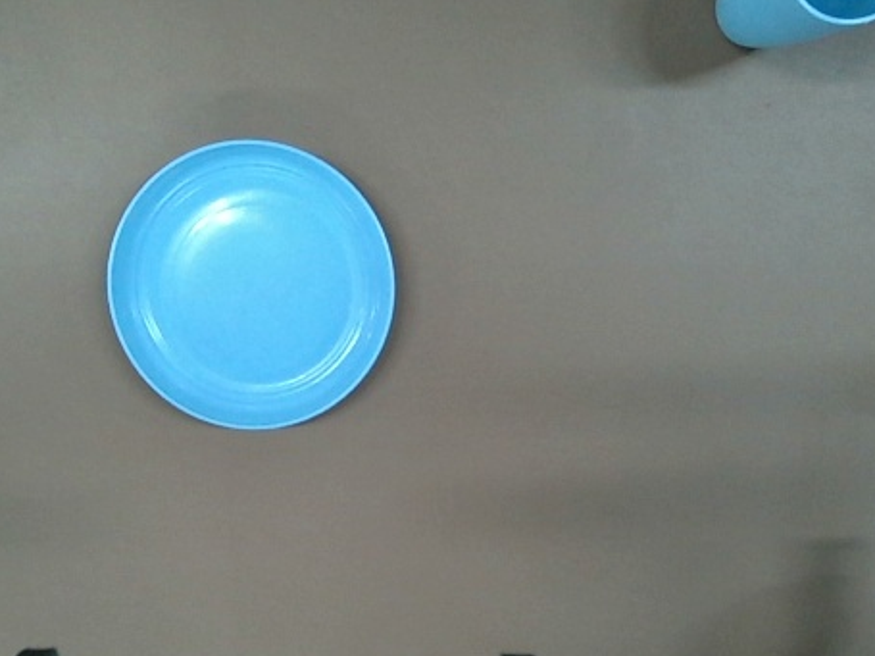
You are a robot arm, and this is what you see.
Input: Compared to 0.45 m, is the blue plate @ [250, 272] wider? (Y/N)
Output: N
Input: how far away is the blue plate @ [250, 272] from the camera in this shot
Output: Estimated at 0.527 m.
